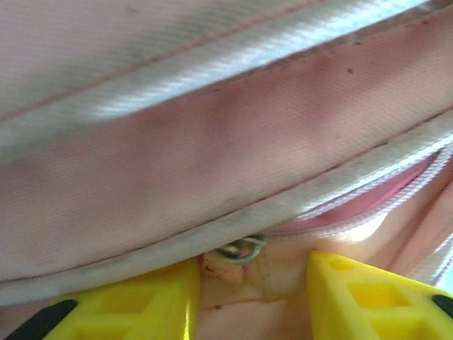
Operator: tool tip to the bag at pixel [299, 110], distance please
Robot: About 2.1 in.
